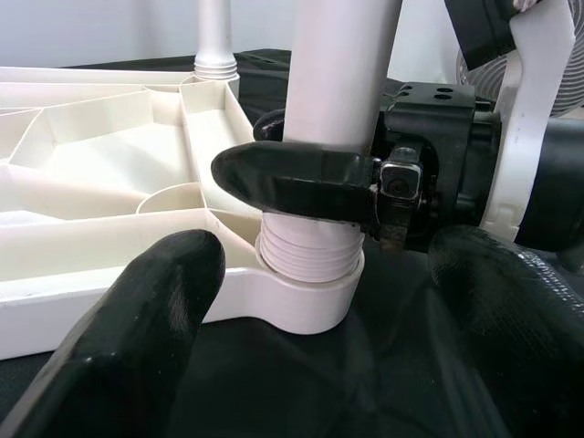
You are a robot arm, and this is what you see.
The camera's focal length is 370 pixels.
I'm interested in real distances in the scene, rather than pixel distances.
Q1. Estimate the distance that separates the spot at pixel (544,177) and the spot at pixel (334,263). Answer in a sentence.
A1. The spot at pixel (544,177) and the spot at pixel (334,263) sit about 8.2 centimeters from each other.

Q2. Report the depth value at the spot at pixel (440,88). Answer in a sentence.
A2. The spot at pixel (440,88) lies at roughly 13.8 centimeters from the camera.

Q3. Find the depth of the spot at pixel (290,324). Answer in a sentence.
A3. Seen from the camera, the spot at pixel (290,324) lies at a depth of 17.6 centimeters.

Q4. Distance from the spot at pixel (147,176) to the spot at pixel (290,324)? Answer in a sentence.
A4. Going straight from the spot at pixel (290,324) to the spot at pixel (147,176) covers 15.1 centimeters.

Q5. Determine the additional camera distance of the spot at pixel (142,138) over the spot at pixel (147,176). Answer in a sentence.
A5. With the spot at pixel (147,176) set to zero depth, the spot at pixel (142,138) sits at 5.4 centimeters.

